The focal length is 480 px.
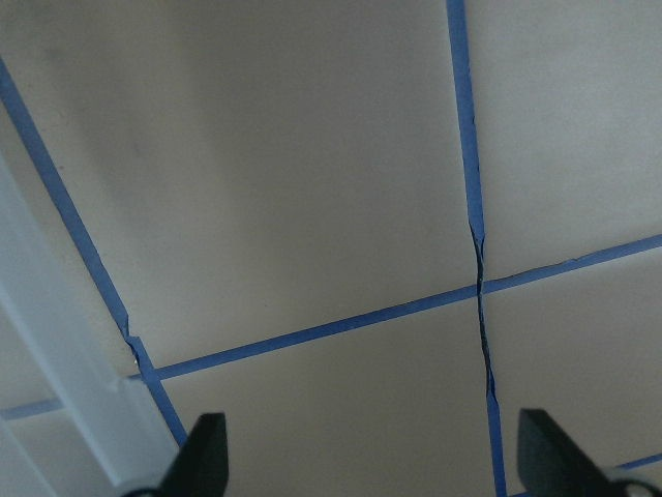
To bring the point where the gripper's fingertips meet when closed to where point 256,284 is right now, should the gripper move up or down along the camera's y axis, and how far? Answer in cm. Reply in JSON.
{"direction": "up", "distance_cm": 3.5}

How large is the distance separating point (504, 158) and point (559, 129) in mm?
37

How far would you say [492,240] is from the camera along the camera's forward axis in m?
0.324

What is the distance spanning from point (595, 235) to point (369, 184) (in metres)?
0.167

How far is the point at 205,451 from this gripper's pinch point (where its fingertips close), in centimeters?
5.8

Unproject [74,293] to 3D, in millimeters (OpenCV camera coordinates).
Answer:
(-164, 30, 299)

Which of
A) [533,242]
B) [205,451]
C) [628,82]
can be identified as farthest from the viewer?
[533,242]

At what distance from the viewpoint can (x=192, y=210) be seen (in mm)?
287

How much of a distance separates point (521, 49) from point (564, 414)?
0.992 feet

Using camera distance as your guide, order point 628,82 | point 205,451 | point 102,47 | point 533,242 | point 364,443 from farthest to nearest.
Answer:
point 364,443 → point 533,242 → point 628,82 → point 102,47 → point 205,451

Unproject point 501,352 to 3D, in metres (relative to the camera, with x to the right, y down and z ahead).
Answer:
(0.126, 0.082, 0.367)

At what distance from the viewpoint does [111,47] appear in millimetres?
244

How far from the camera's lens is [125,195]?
27.7 cm

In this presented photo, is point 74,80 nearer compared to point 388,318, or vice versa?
point 74,80

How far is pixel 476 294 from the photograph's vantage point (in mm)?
341

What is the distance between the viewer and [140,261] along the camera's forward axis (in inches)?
11.66

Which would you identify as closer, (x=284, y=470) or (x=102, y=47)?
(x=102, y=47)

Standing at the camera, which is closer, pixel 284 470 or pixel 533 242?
pixel 533 242

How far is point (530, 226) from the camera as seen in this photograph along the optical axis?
1.058 ft

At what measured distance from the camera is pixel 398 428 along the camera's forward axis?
0.387m

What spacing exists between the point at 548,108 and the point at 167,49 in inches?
8.69

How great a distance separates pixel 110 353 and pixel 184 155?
0.149m

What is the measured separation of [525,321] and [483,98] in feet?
0.562

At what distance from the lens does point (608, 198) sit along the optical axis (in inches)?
12.64

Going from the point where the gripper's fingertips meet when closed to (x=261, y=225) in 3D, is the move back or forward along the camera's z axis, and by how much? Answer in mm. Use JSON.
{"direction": "forward", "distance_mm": 137}

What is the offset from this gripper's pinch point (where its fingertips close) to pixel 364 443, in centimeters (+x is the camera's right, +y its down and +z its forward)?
(1.1, 10.1, 23.0)

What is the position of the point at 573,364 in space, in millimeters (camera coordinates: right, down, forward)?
(190, 96, 383)
